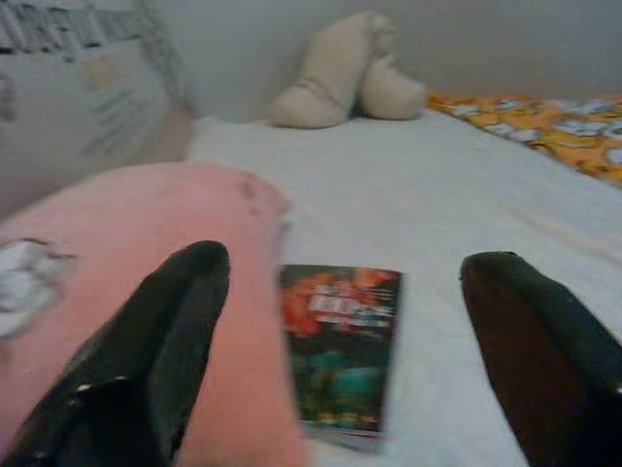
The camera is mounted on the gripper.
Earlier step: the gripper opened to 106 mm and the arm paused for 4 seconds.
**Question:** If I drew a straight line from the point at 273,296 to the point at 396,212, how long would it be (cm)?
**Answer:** about 34.1 centimeters

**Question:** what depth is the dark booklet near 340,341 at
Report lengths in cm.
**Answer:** about 36.1 centimeters

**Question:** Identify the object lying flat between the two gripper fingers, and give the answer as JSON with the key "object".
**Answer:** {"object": "book"}

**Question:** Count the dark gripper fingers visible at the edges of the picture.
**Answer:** Two fingers

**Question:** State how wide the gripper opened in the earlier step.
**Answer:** The gripper opened to 106 mm.

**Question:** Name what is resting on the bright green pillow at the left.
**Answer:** The pillow is pink; something crumpled and whitish is on it.

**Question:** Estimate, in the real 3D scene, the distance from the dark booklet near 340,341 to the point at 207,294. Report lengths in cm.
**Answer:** about 29.0 centimeters

